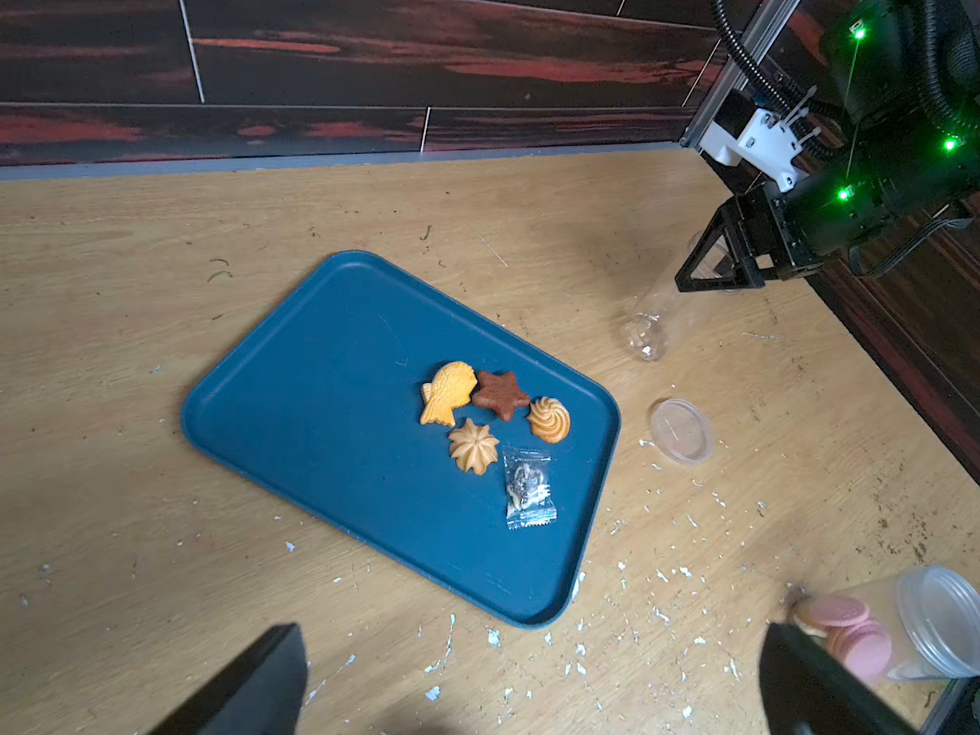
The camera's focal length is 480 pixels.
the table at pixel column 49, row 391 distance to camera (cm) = 32.0
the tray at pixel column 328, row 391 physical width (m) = 0.220
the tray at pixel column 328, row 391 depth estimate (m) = 0.383
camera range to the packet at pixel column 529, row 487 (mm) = 383
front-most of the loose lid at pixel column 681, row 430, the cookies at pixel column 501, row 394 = cookies
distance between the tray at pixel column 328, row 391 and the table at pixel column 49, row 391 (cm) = 17.5
